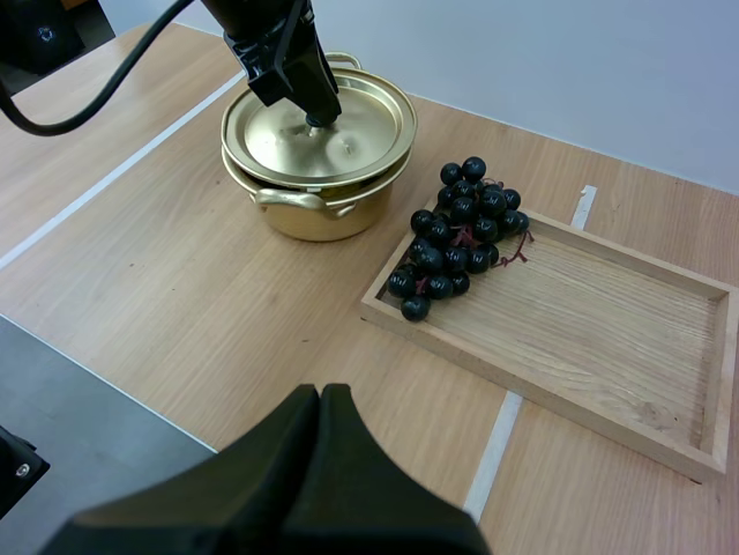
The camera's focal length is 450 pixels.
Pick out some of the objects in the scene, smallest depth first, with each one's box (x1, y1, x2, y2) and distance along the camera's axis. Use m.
wooden tray: [363, 214, 739, 481], 0.340 m
gold metal pot: [222, 148, 411, 242], 0.364 m
black grape bunch: [387, 156, 533, 321], 0.367 m

